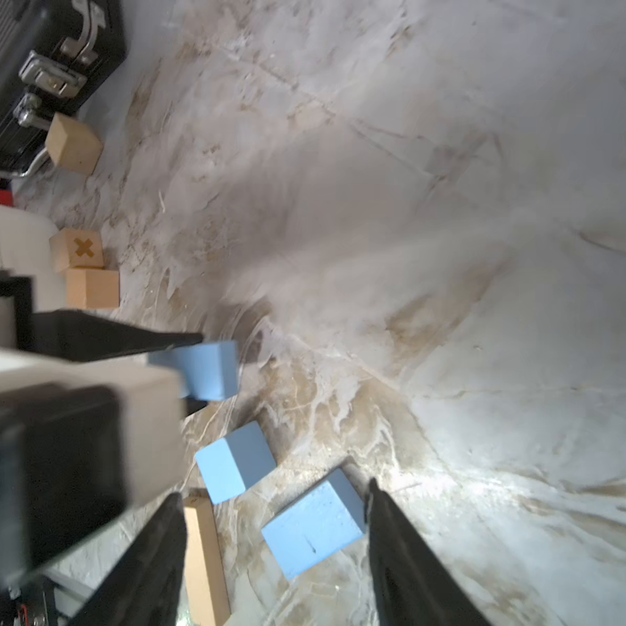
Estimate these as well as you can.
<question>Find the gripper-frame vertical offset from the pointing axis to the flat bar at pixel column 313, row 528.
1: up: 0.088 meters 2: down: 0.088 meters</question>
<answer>2</answer>
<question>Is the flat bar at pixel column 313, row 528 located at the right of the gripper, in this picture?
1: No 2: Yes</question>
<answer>2</answer>
